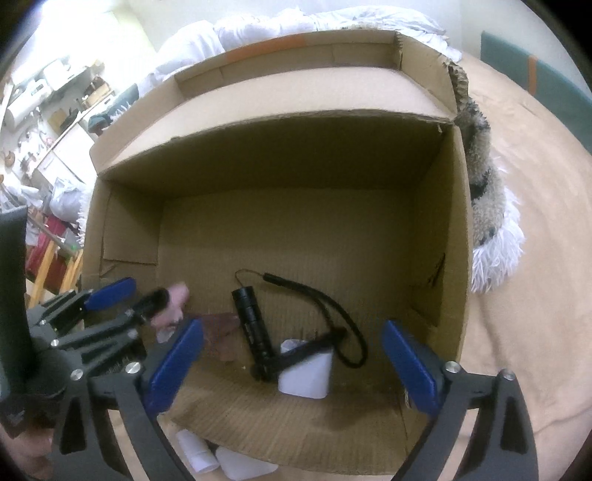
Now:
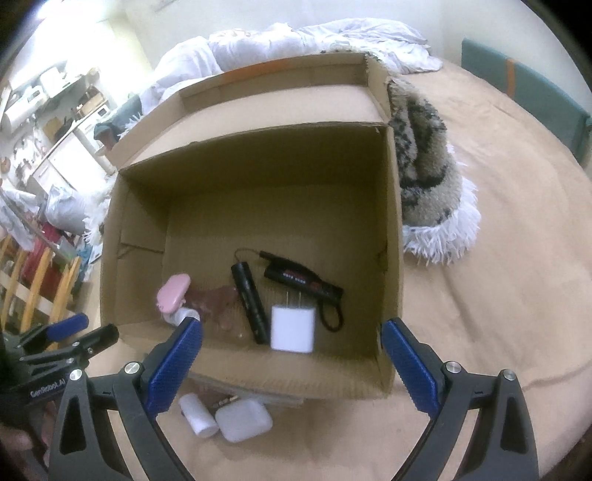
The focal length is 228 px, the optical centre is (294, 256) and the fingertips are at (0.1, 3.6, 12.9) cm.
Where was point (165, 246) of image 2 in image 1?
[158, 257]
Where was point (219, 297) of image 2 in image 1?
[218, 324]
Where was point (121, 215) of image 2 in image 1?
[102, 226]
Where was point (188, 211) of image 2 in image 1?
[183, 216]
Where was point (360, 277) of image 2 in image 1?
[390, 308]
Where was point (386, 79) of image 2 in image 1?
[440, 60]
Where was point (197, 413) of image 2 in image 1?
[196, 450]
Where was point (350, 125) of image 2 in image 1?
[398, 117]
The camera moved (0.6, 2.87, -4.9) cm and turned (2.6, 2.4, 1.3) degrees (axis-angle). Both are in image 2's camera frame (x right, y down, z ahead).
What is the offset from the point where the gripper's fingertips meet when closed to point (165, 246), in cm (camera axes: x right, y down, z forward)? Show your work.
Match in image 1: (158, 257)
Lens distortion: large, but it mostly cancels out here
With the camera's turn undone = (158, 257) rotated by (-2.6, -2.4, -1.3) degrees = (145, 271)
Disparity in y = 271 - 246 = 25 px
Pixels from centre = 271 - 256 = 15 px
Depth = (focal length * move down - pixels from centre * move ahead) / disparity = (228 * 2.87 - 15 * (-4.9)) / 25 = (654.36 - (-73.5)) / 25 = 727.86 / 25 = 29.1 cm
Right of the camera: about -18.5 cm
Down from the camera: about -1.5 cm
From the fingertips = (right, down, depth) - fingertips = (-18.5, -1.5, 29.1) - (0.1, 3.6, 12.9) = (-18.6, -5.1, 16.2) cm
Between the fingers? no
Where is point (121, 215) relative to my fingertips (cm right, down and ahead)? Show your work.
Match in image 1: (102, 226)
Lens distortion: too large to triangulate
Estimated depth: about 20.6 cm
Right of the camera: about -20.1 cm
Down from the camera: about -4.8 cm
From the fingertips = (right, down, depth) - fingertips = (-20.1, -4.8, 20.6) - (0.1, 3.6, 12.9) = (-20.2, -8.4, 7.7) cm
Between the fingers? no
